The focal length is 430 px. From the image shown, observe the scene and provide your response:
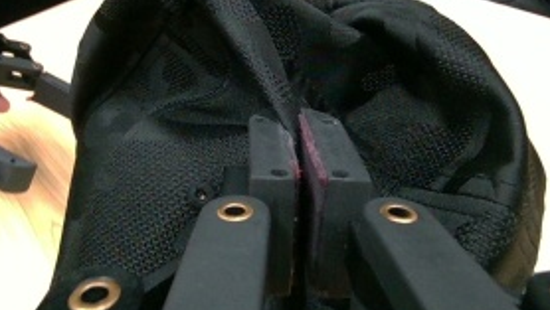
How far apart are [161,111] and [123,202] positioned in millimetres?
37

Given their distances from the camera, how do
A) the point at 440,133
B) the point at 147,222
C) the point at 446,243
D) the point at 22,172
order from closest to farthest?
the point at 446,243, the point at 147,222, the point at 440,133, the point at 22,172

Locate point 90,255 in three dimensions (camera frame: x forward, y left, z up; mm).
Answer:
(96, 42, -23)

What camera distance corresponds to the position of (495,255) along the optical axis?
0.098 metres

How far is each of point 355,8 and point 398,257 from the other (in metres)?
0.108

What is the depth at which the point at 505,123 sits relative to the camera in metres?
0.110

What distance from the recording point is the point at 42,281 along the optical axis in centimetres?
26.1

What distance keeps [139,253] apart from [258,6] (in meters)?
0.080

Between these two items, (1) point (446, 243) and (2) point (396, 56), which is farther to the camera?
(2) point (396, 56)

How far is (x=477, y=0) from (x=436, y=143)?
432 millimetres

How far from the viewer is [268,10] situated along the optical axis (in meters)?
0.130

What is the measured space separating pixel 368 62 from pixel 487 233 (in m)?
0.063

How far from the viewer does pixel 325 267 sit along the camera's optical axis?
84mm

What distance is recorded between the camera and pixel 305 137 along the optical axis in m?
0.098

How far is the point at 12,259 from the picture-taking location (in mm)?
272

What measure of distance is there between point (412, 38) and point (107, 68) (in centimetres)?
10.3

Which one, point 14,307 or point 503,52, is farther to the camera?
point 503,52

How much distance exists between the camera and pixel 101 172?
0.370ft

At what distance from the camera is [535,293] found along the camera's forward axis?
0.191 ft

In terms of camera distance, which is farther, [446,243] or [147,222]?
[147,222]

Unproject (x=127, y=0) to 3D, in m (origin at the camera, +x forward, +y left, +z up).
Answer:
(0.135, 0.048, 0.050)

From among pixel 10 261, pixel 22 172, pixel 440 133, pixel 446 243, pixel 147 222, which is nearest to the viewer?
pixel 446 243

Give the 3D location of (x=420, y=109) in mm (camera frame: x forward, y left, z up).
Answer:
(128, -43, 14)
